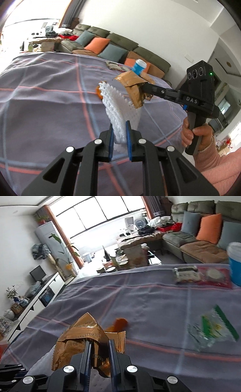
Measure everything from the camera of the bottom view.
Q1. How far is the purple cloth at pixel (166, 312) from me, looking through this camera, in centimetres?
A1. approximately 23 cm

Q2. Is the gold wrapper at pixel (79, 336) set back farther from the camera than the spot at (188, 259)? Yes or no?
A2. no

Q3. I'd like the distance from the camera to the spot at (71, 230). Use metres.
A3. approximately 4.49 m

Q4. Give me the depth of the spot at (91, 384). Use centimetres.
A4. approximately 15 cm

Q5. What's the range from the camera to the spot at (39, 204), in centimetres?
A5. approximately 256 cm

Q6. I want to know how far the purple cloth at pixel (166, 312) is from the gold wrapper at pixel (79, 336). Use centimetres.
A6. approximately 16 cm

